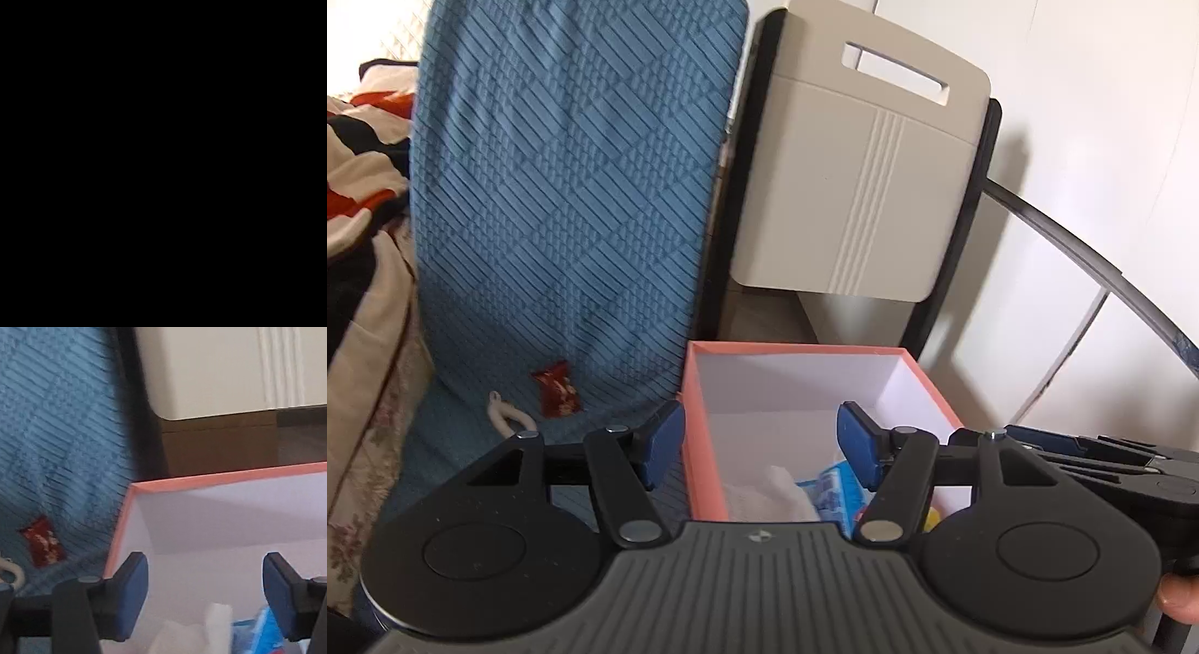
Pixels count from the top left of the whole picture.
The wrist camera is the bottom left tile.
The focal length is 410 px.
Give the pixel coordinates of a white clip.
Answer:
[5, 567]

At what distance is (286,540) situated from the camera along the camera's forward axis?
0.52 metres

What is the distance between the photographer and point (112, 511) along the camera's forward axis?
54.8 cm

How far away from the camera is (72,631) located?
74 millimetres

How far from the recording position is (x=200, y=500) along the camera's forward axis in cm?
48.9

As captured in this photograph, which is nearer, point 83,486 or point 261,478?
point 261,478

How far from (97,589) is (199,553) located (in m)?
0.45

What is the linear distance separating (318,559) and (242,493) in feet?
0.42

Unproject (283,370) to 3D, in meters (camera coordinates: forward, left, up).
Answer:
(0.419, -0.127, 0.129)

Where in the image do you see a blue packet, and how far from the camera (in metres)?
(254, 640), 0.340 metres

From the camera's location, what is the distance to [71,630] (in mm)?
75

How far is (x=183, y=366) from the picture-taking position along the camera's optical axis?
0.43 meters

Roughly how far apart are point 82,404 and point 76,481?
4.51 inches

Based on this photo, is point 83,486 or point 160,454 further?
point 83,486

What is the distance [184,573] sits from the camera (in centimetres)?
51.9

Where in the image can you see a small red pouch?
[43,545]

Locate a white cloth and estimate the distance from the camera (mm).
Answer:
[193, 640], 405 mm

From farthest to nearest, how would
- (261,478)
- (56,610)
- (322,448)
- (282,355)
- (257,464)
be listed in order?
1. (322,448)
2. (257,464)
3. (261,478)
4. (282,355)
5. (56,610)

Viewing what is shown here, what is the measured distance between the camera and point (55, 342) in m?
0.44

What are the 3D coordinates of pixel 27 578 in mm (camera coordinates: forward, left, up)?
(564, 195, -127)

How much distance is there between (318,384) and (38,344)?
1.053 feet
